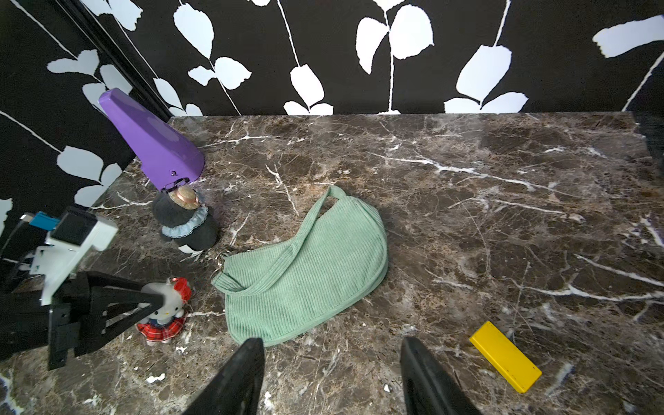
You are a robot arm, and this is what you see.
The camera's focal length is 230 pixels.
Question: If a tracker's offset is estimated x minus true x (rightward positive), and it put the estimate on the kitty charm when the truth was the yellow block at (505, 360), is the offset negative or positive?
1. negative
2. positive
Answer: 1

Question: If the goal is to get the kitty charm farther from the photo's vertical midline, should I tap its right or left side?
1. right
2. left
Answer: 1

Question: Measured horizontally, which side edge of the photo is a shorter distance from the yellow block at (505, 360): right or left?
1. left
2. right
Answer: 2

